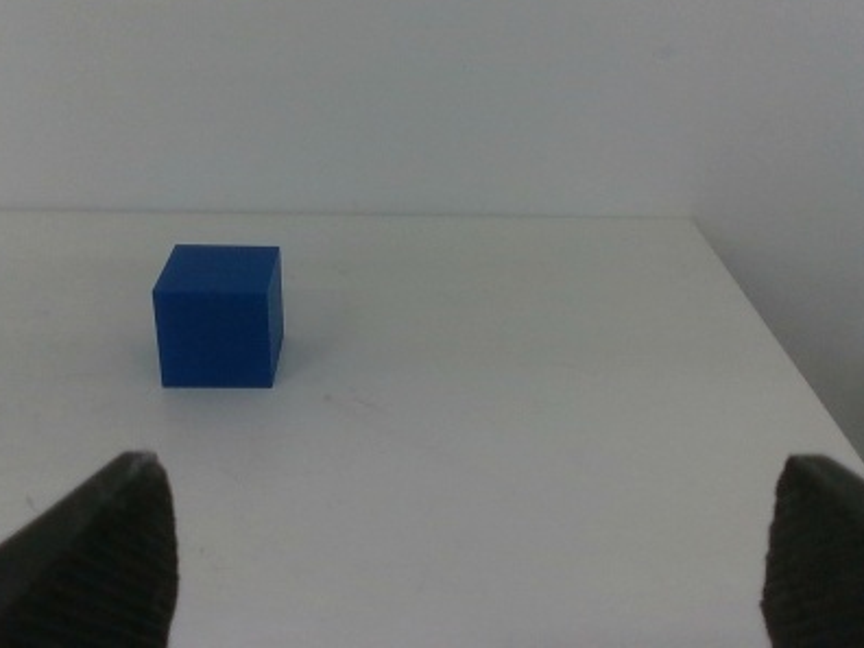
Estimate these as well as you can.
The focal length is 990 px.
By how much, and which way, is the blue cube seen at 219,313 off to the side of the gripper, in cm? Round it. 10 to the left
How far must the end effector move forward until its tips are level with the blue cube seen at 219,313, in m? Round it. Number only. 0.31
